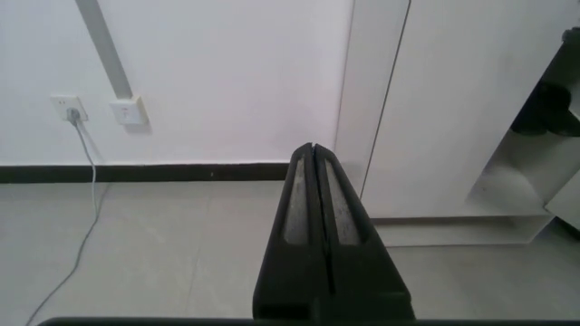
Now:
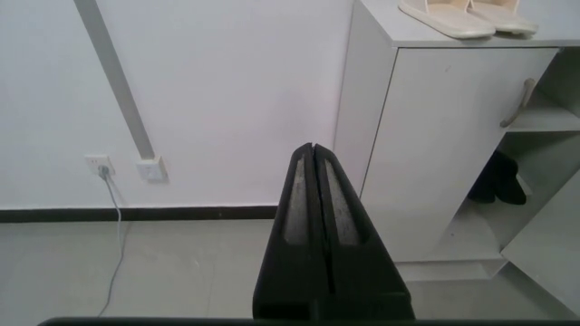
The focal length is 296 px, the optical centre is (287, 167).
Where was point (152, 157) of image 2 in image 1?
[129, 95]
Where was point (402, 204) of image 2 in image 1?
[434, 125]
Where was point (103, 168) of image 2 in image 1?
[73, 112]
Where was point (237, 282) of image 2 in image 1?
[230, 246]
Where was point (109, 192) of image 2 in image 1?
[81, 143]
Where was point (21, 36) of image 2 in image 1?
out of view
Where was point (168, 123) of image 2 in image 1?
[147, 50]
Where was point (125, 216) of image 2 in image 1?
[101, 176]
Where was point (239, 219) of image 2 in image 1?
[233, 181]
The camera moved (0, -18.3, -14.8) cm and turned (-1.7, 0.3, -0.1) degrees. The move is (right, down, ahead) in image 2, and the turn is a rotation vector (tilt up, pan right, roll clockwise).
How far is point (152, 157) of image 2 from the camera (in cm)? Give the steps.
Match in image 1: (129, 95)
Lens distortion: small
Without the rotation = (129, 95) rotated by (1.7, -0.3, 0.1) degrees = (126, 85)
Parallax in y = 85 - 157 = -72 px
Pixels from centre = 85 - 167 = -82 px
Depth = (focal length * move down - pixels from centre * move ahead) / parallax = (296 * (-18.3) - (-82) * (-14.8)) / (-72) = (-5416.8 - 1213.6) / (-72) = -6630.4 / (-72) = 92.1 cm
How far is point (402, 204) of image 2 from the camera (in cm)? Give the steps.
Match in image 1: (434, 125)
Lens distortion: small
Without the rotation = (434, 125) rotated by (1.7, -0.3, 0.1) degrees = (433, 116)
Parallax in y = 116 - 204 = -88 px
Pixels from centre = 116 - 167 = -51 px
Depth = (focal length * move down - pixels from centre * move ahead) / parallax = (296 * (-18.3) - (-51) * (-14.8)) / (-88) = (-5416.8 - 754.8) / (-88) = -6171.6 / (-88) = 70.1 cm
